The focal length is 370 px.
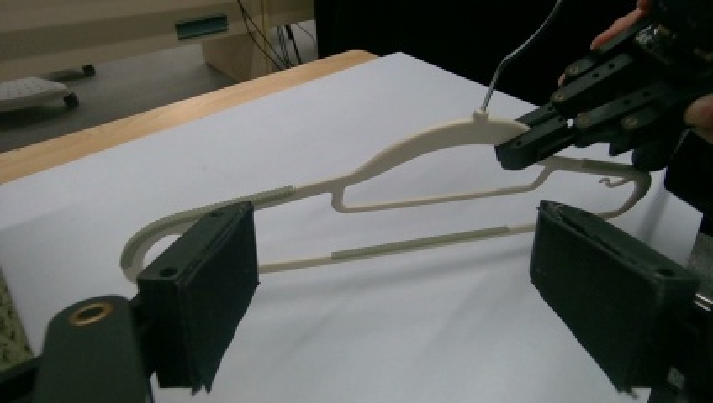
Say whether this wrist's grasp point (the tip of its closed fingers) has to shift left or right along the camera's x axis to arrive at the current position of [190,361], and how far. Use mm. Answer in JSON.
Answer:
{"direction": "left", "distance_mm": 41}

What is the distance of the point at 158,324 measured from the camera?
67 mm

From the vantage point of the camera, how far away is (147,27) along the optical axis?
4.137 ft

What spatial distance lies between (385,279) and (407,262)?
0.087 ft

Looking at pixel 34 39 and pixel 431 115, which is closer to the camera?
pixel 431 115

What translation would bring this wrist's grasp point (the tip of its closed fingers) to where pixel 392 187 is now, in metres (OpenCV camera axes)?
(0.027, -0.022, 0.264)

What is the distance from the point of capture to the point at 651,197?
0.396 metres

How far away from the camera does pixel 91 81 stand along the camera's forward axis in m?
1.749

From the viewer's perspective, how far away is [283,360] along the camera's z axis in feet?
0.772

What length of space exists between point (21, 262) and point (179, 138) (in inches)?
7.45

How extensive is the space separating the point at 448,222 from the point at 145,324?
1.002ft

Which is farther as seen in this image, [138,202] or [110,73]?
[110,73]

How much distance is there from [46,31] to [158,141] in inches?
42.18

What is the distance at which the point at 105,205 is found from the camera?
1.066 ft

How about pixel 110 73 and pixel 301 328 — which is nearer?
pixel 301 328

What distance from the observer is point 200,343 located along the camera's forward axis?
0.071 meters

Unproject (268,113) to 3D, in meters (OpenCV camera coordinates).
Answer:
(-0.114, -0.114, 0.470)

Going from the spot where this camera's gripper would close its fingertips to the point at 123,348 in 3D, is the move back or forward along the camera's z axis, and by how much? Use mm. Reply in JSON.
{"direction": "back", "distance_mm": 57}

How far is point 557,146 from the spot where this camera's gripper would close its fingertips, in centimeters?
15.9

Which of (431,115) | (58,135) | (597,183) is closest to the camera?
(597,183)

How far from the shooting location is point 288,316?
258 millimetres

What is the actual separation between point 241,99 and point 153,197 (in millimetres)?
240

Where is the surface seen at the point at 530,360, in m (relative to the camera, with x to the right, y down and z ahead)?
(0.119, 0.109, 0.248)

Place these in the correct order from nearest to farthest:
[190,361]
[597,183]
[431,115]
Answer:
[190,361]
[597,183]
[431,115]

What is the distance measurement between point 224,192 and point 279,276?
118mm

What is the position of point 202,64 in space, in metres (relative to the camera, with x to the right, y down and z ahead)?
(-0.840, -0.747, 1.976)

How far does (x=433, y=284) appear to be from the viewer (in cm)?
29.0
